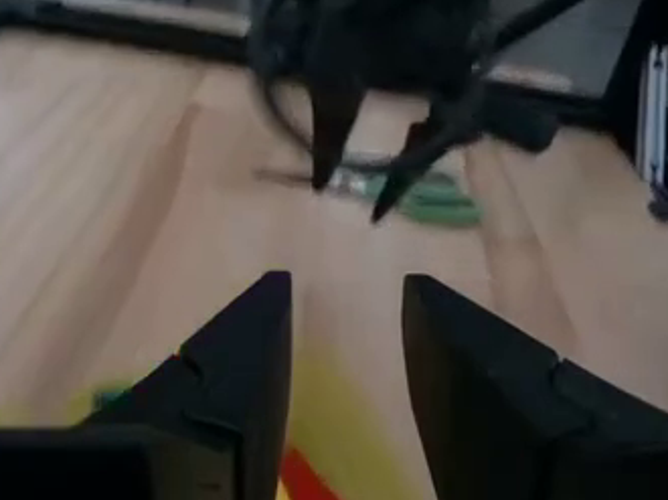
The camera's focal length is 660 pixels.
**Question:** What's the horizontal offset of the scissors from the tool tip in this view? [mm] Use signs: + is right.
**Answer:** 104

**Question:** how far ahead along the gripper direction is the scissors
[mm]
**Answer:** 416

